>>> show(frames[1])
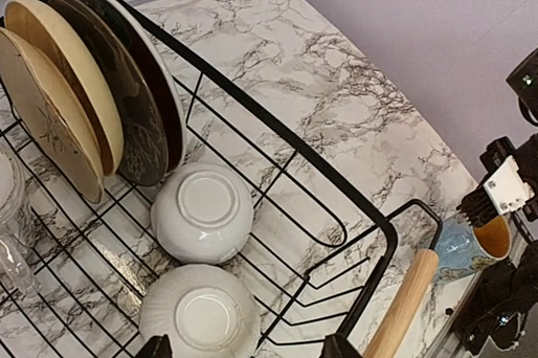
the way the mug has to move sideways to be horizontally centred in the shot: left.
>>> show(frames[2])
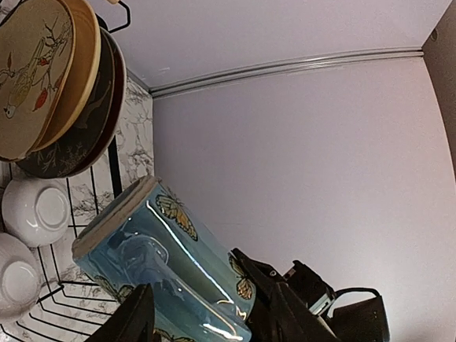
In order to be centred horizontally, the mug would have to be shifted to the right.
